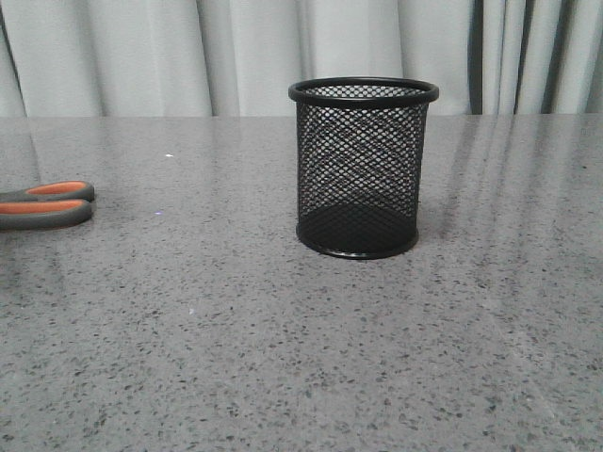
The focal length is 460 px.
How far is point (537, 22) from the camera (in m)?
0.653
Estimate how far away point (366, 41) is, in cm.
62.6
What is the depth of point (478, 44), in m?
0.754
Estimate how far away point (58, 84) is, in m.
0.650
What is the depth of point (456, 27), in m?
0.656
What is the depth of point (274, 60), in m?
0.643
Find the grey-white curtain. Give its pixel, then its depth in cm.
(78, 57), 64.0 cm
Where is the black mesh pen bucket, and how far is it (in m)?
(361, 175), 0.259 m
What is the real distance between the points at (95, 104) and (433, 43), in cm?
49.8
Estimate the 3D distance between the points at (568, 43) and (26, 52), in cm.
76.3
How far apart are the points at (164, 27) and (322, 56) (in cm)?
21.8
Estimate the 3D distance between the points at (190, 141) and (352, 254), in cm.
46.9
